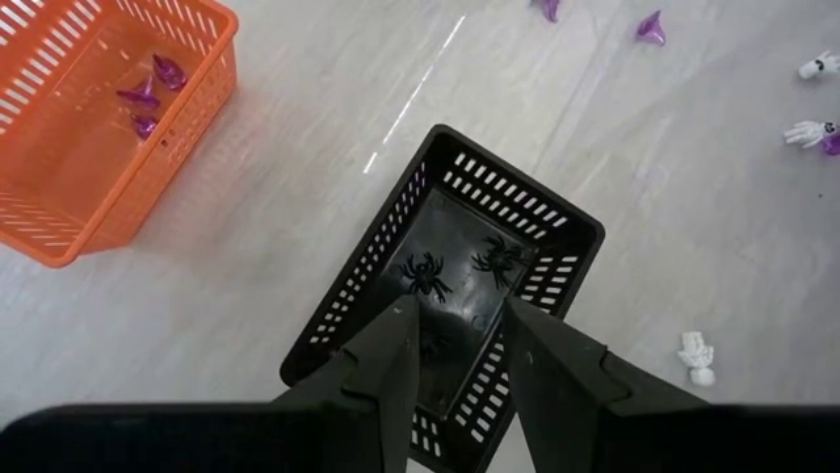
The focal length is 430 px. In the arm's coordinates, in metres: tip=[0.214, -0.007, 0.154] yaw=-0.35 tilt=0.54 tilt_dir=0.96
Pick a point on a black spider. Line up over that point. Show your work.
Black spider: at (424, 273)
Going straight down, the gripper lands at: (401, 314)
Gap right in the image: about 0.014 m
Gap up in the image: about 0.024 m
Image right, in the arm's axes = (cos(yaw), sin(yaw)) = (cos(-0.35), sin(-0.35)) = (0.939, -0.343)
Image up, in the arm's axes = (-sin(yaw), cos(yaw)) = (0.343, 0.939)
Move = gap right * image right + gap up * image up = 0.014 * (0.939, -0.343) + 0.024 * (0.343, 0.939) = (0.021, 0.018) m
New position = tip + move = (0.214, -0.007) + (0.021, 0.018) = (0.235, 0.011) m
Length of the move = sqrt(0.021^2 + 0.018^2) = 0.028 m
Lined up before moving (within 0.02 m)? 0.028 >= 0.02, so no
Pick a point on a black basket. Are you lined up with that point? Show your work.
Black basket: at (462, 199)
Going straight down, the gripper lands at: (401, 314)
Gap right in the image: about 0.038 m
Gap up in the image: about 0.073 m
Image right, in the arm's axes = (cos(yaw), sin(yaw)) = (cos(-0.35), sin(-0.35)) = (0.939, -0.343)
Image up, in the arm's axes = (-sin(yaw), cos(yaw)) = (0.343, 0.939)
Move = gap right * image right + gap up * image up = 0.038 * (0.939, -0.343) + 0.073 * (0.343, 0.939) = (0.061, 0.056) m
New position = tip + move = (0.214, -0.007) + (0.061, 0.056) = (0.275, 0.049) m
Length of the move = sqrt(0.061^2 + 0.056^2) = 0.083 m
Lined up (within 0.02 m)? 0.083 >= 0.02, so no
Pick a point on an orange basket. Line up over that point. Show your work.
Orange basket: at (85, 176)
Going straight down, the gripper lands at: (401, 314)
Gap right in the image: about -0.189 m
Gap up in the image: about 0.080 m
Image right, in the arm's axes = (cos(yaw), sin(yaw)) = (cos(-0.35), sin(-0.35)) = (0.939, -0.343)
Image up, in the arm's axes = (-sin(yaw), cos(yaw)) = (0.343, 0.939)
Move = gap right * image right + gap up * image up = -0.189 * (0.939, -0.343) + 0.080 * (0.343, 0.939) = (-0.150, 0.140) m
New position = tip + move = (0.214, -0.007) + (-0.150, 0.140) = (0.064, 0.133) m
Length of the move = sqrt((-0.150)^2 + 0.140^2) = 0.205 m
Lined up before moving (within 0.02 m)? 0.205 >= 0.02, so no
